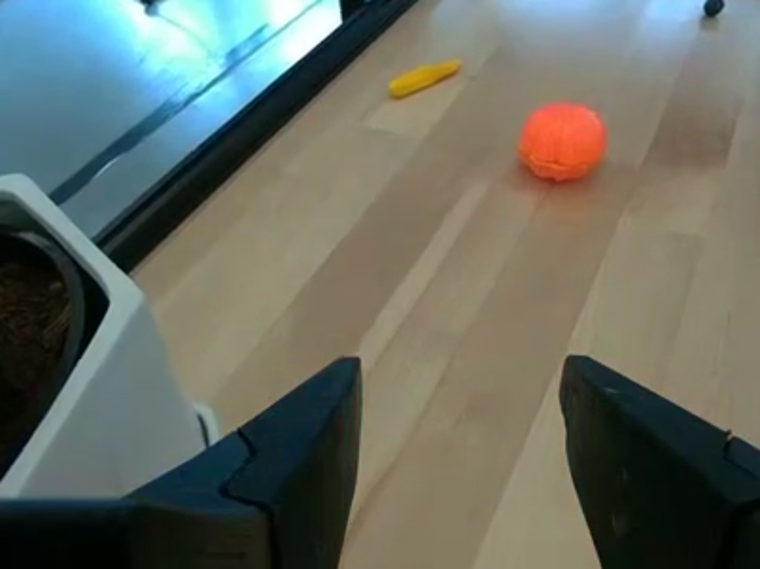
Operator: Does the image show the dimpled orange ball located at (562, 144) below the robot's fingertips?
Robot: No.
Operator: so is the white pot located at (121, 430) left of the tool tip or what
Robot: Yes.
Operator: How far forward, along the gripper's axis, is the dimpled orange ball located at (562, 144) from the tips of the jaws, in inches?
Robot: 11
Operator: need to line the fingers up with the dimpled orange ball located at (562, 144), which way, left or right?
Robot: right
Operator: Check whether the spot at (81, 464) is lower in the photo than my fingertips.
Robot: Yes.
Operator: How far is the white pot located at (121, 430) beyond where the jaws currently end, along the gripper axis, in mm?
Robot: 35
